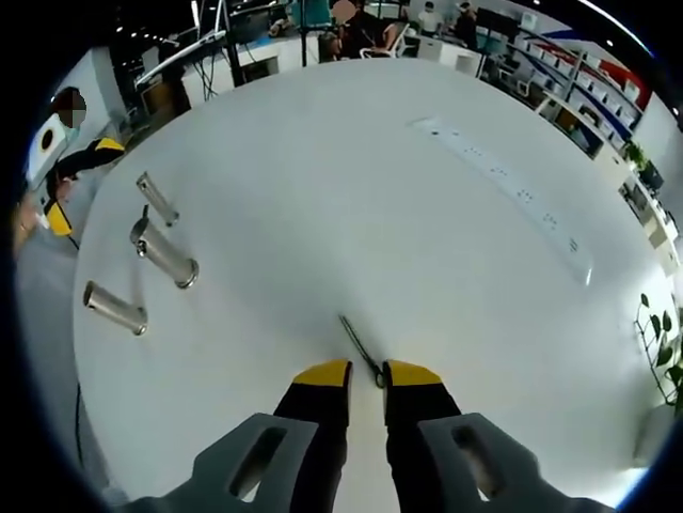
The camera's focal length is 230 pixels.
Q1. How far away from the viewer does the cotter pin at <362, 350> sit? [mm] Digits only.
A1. 135

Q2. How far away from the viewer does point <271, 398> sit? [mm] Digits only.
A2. 117

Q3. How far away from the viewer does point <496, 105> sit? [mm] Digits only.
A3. 388

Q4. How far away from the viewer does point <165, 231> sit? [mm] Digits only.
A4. 176

